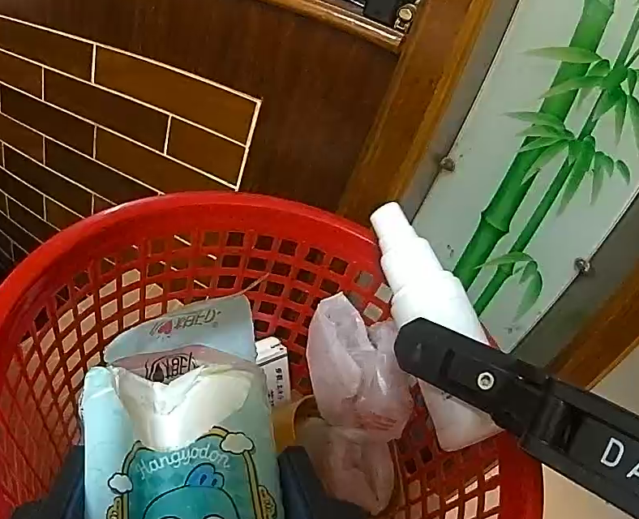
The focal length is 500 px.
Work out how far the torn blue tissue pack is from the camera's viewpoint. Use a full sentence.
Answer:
The camera is 8.4 cm from the torn blue tissue pack.
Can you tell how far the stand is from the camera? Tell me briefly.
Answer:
I can't see the stand here.
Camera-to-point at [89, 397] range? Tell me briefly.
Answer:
It's about 10.0 cm away.
